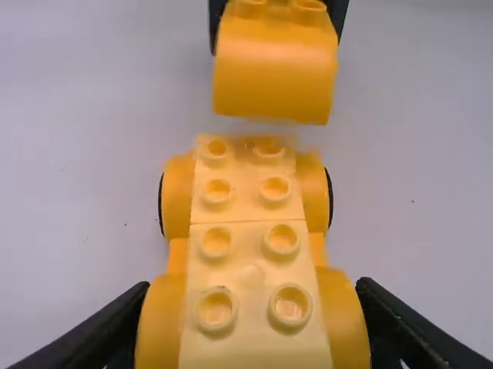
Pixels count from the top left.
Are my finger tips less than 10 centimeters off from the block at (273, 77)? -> Yep.
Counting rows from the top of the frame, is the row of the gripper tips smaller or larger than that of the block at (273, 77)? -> Larger.
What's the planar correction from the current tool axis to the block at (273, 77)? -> 0.5 centimeters right and 6.4 centimeters up.
